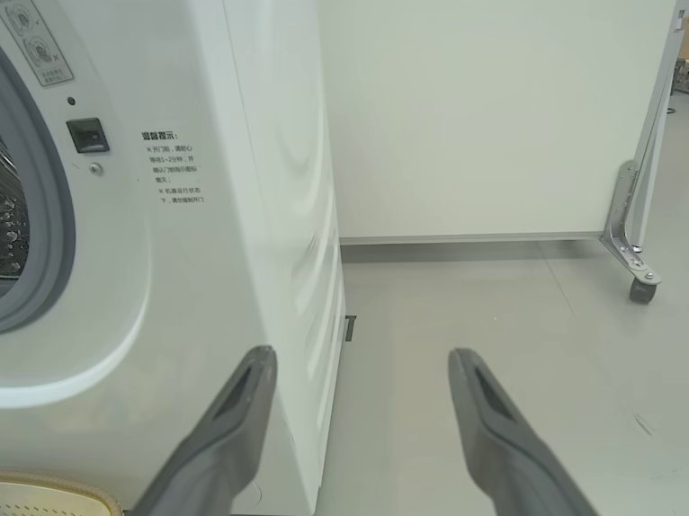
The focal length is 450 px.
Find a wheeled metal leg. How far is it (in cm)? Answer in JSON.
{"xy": [615, 240], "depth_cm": 92.7}
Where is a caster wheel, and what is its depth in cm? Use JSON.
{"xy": [643, 289], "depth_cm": 83.0}
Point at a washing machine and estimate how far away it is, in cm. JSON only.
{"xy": [55, 219], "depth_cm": 31.1}
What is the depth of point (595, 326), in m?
0.799
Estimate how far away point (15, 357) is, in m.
0.404
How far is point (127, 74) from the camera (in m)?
0.237
